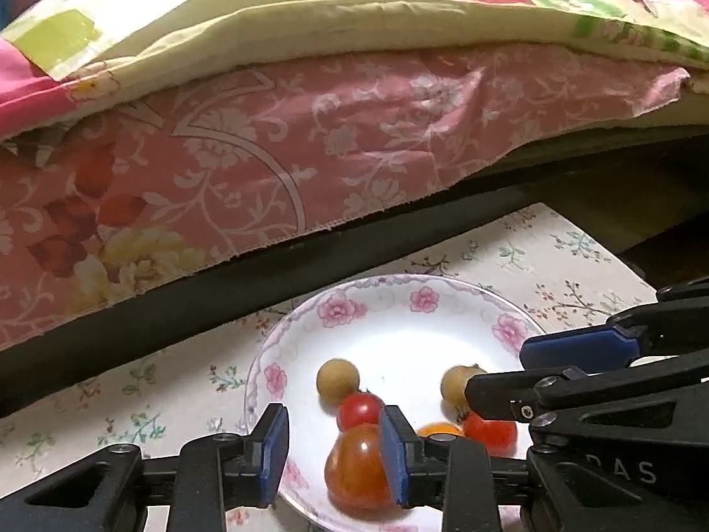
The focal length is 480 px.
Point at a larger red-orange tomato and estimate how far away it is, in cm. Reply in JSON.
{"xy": [357, 478], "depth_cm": 20.7}
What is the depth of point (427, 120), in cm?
32.3
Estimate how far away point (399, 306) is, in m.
0.318
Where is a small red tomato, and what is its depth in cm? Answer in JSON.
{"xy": [361, 409], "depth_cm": 24.5}
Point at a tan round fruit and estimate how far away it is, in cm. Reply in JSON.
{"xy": [337, 378], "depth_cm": 26.7}
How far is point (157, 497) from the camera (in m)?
0.099
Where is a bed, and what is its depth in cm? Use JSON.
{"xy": [275, 164], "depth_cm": 29.9}
